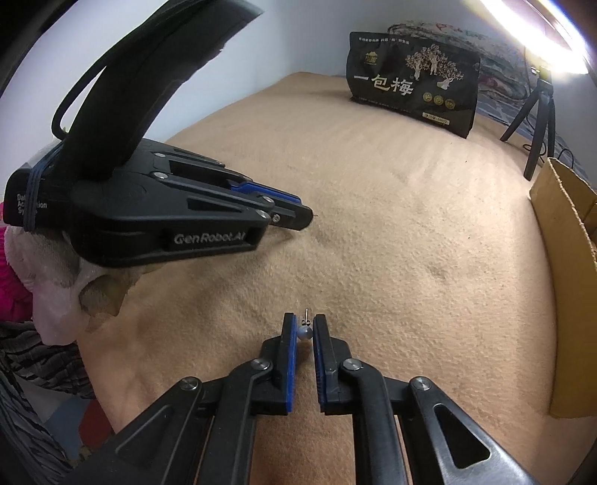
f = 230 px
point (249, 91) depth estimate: 457 millimeters
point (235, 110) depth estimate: 386 millimeters
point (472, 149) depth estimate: 233 millimeters
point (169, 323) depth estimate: 146 millimeters
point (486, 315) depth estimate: 113 millimeters
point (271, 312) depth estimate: 143 millimeters
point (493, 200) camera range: 172 millimeters
